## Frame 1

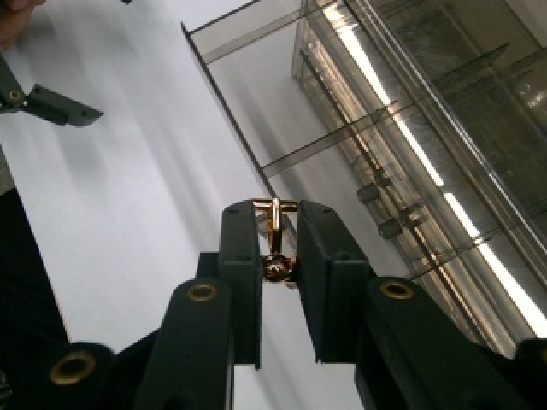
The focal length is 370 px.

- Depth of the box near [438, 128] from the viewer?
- 155mm
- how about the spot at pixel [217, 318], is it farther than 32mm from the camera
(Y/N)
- Y
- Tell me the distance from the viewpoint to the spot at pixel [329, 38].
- 195mm
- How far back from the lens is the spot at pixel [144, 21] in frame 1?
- 283mm
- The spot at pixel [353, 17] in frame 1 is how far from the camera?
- 175mm
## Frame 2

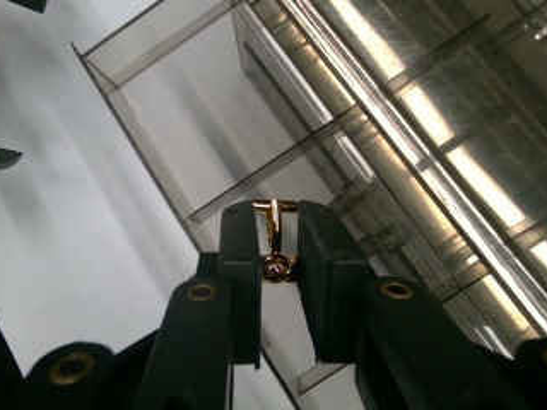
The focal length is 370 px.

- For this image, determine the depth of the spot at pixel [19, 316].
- 213mm
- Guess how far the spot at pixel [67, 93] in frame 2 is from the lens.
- 234mm
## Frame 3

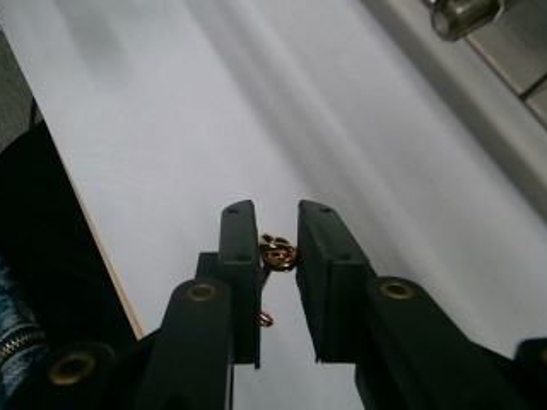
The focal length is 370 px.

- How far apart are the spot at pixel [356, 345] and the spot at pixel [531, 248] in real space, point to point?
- 119mm
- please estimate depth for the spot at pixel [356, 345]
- 77mm
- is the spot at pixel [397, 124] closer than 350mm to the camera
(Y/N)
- Y
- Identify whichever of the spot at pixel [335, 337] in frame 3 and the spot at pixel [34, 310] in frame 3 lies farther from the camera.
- The spot at pixel [34, 310] in frame 3
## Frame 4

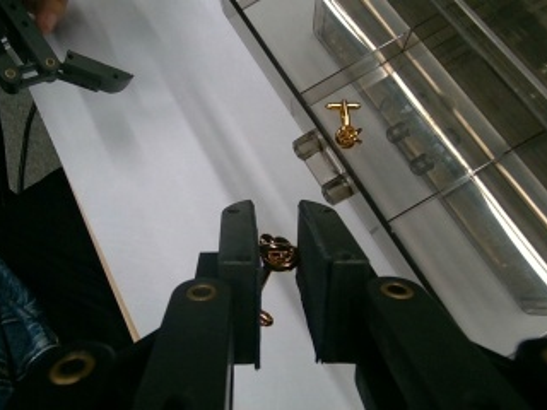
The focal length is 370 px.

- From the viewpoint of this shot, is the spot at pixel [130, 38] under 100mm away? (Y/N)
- N
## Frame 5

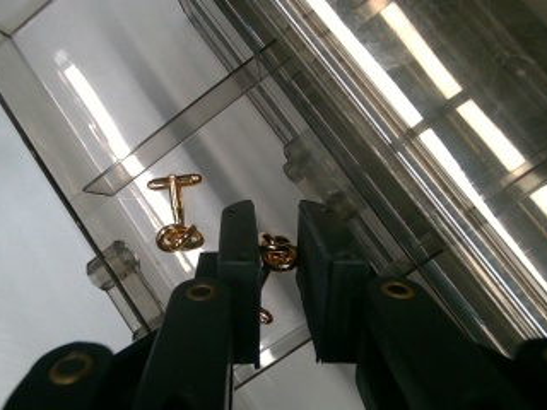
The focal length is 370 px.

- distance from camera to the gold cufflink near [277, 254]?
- 93mm
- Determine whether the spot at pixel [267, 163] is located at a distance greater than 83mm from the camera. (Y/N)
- Y
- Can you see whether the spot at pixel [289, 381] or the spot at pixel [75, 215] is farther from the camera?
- The spot at pixel [289, 381]
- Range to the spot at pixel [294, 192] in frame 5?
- 189mm
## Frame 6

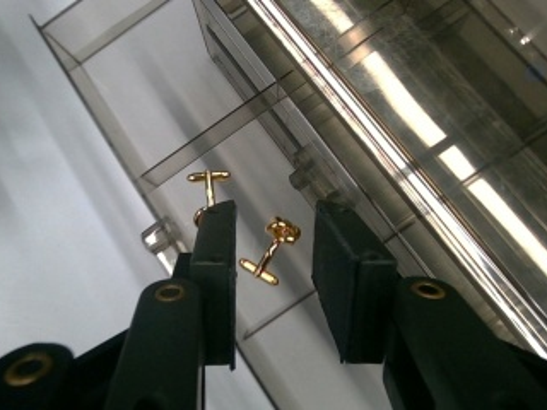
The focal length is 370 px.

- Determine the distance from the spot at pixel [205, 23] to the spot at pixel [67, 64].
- 88mm
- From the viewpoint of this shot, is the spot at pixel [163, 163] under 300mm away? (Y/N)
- Y
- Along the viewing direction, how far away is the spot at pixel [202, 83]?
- 239mm
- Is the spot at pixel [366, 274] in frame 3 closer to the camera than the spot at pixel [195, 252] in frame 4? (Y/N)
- Y
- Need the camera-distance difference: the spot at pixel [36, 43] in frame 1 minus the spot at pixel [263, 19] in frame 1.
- 85mm
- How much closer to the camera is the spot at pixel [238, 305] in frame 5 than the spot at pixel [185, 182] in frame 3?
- 100mm
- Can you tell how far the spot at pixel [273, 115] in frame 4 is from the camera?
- 270mm
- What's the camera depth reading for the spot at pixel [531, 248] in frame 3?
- 158mm
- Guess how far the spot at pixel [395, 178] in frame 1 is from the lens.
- 198mm
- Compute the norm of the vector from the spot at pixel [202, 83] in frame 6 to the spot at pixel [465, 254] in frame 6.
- 189mm
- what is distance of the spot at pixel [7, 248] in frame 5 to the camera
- 194mm
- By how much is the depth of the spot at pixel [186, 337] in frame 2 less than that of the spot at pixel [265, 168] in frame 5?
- 134mm
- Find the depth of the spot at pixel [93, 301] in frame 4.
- 323mm
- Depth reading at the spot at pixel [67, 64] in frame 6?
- 142mm
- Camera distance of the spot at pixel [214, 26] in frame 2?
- 240mm
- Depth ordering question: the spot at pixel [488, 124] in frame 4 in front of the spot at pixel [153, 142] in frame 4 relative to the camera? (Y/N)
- Y
